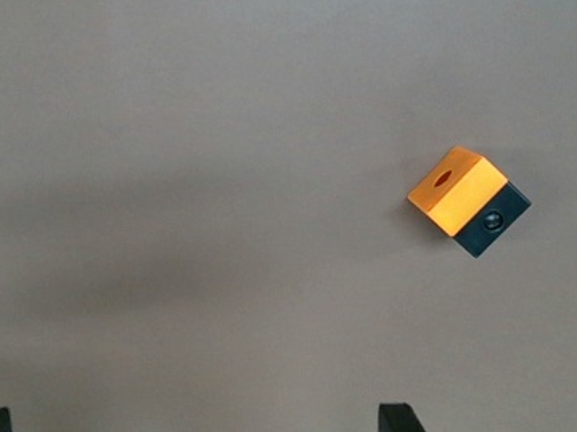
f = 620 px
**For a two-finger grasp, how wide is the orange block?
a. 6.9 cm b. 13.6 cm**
a

